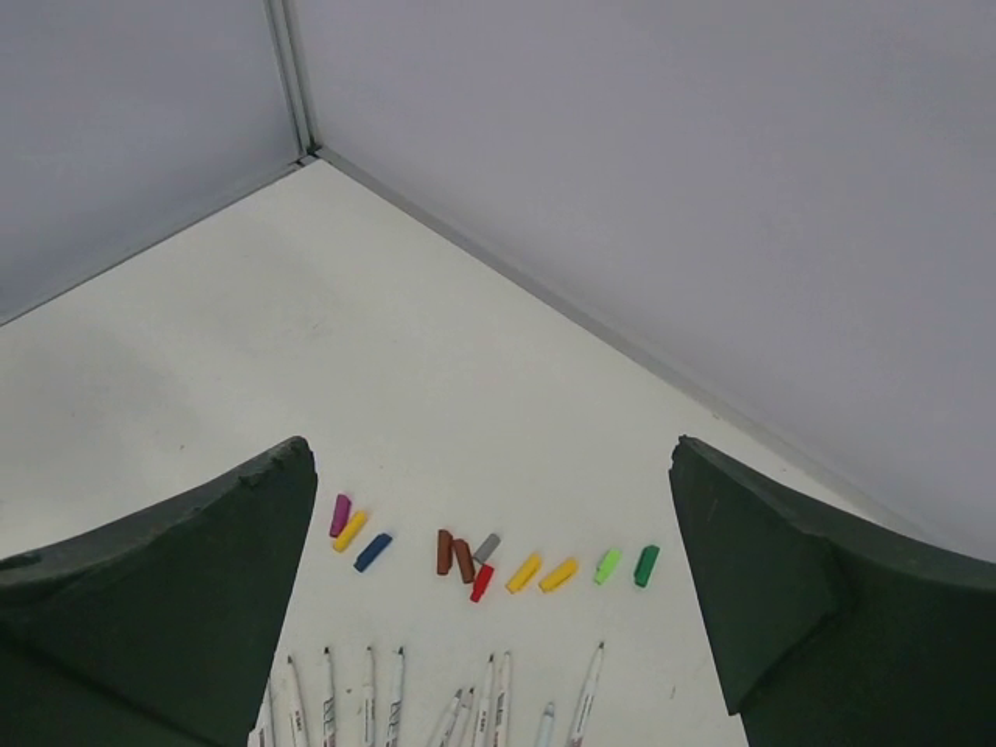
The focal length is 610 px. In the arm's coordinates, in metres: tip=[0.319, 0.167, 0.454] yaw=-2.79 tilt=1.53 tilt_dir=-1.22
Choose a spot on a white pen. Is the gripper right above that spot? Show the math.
White pen: at (585, 701)
Spot straight below the gripper: (462, 715)
Gap right in the picture ≈ 0.104 m
Gap up in the picture ≈ 0.013 m
Picture right, in the arm's axes = (cos(yaw), sin(yaw)) = (cos(-2.79), sin(-2.79)) = (-0.939, -0.344)
Picture up, in the arm's axes = (-sin(yaw), cos(yaw)) = (0.344, -0.939)
Move = gap right × picture right + gap up × picture up = 0.104 × (-0.939, -0.344) + 0.013 × (0.344, -0.939) = (-0.093, -0.048) m
Goal = tip + move = (0.319, 0.167) + (-0.093, -0.048) = (0.226, 0.119) m
Length of the move = √((-0.093)² + (-0.048)²) = 0.105 m
Lined up (within 0.02 m)? 0.105 ≥ 0.02, so no
